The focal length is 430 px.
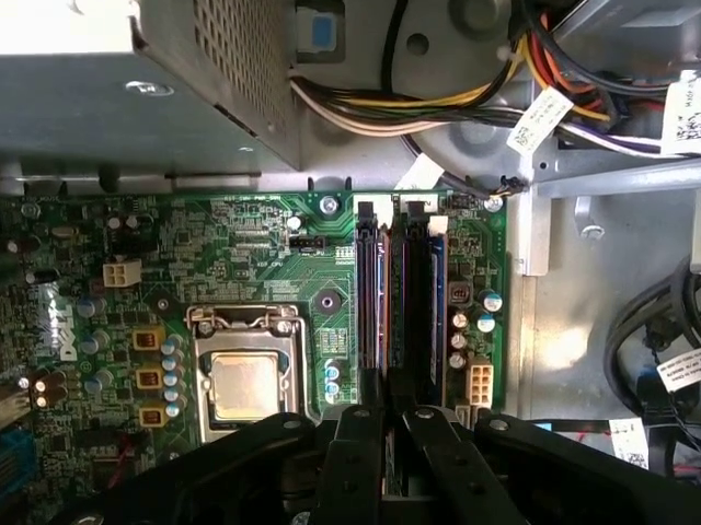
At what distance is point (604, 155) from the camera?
0.623 feet

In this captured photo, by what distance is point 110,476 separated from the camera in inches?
8.11

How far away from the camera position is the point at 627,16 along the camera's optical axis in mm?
125

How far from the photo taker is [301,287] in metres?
0.20

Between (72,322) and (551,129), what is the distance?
8.69 inches

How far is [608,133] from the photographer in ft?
0.56

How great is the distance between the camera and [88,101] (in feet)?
0.22

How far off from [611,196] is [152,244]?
215 mm

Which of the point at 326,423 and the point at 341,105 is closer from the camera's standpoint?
the point at 326,423

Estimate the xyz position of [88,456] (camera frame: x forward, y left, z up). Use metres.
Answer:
(0.206, 0.126, -0.091)

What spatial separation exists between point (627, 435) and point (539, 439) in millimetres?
122

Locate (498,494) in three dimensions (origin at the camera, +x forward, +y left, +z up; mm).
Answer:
(77, -26, -41)

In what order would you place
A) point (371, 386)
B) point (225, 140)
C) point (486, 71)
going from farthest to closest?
1. point (486, 71)
2. point (371, 386)
3. point (225, 140)

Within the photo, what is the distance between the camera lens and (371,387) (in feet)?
0.49

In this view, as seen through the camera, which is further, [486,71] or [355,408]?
[486,71]

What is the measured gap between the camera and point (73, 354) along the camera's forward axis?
0.653 feet

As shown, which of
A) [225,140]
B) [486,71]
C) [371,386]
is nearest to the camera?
[225,140]

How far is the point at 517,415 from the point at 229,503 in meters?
0.17

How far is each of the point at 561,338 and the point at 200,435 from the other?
18.1 centimetres

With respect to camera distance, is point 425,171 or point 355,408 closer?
point 355,408

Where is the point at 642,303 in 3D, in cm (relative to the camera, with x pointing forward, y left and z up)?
(20.5, -13.9, -1.7)

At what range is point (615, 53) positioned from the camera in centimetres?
15.4

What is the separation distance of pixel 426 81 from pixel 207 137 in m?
0.12
